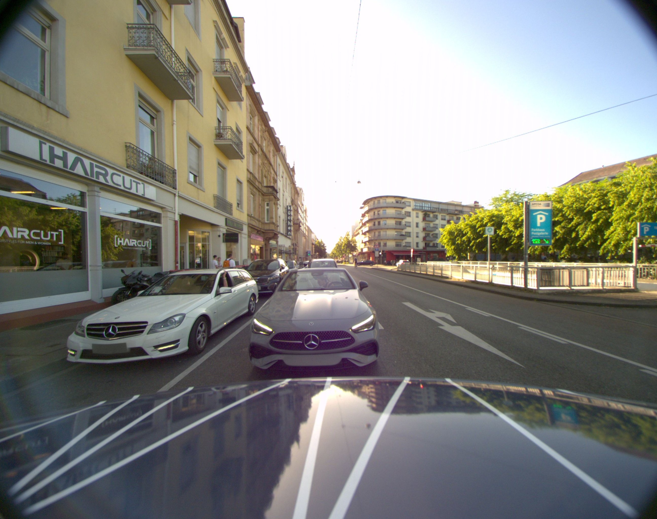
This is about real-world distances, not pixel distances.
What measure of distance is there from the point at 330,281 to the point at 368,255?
217ft

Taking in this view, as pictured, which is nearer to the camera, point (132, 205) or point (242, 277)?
point (242, 277)

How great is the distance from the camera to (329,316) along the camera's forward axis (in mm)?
3234

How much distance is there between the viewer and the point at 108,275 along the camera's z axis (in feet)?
23.8

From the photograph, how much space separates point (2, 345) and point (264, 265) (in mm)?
7492

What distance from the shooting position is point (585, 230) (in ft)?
58.3

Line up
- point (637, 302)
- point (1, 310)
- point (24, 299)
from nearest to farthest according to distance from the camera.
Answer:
point (1, 310), point (24, 299), point (637, 302)

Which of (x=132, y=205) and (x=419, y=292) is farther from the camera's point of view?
(x=419, y=292)

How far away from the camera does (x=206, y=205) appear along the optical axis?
41.9 ft

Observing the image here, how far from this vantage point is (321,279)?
4732 millimetres

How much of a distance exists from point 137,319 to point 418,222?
227 ft

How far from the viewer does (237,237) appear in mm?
14667

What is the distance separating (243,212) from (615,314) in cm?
1986

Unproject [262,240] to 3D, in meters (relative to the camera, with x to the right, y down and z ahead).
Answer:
(-6.75, -2.21, 23.24)

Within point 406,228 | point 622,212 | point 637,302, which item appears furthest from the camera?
point 406,228

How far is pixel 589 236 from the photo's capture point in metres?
17.2

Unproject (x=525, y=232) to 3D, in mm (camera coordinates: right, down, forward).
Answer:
(8722, -1312, 10261)

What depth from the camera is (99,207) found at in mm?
6945

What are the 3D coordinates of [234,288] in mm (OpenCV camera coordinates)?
(-2446, 667, 5891)

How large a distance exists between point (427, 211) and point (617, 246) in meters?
52.8

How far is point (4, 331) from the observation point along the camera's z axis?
4768mm

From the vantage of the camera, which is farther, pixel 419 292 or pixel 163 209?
pixel 419 292

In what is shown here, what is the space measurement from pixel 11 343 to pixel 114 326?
10.7ft
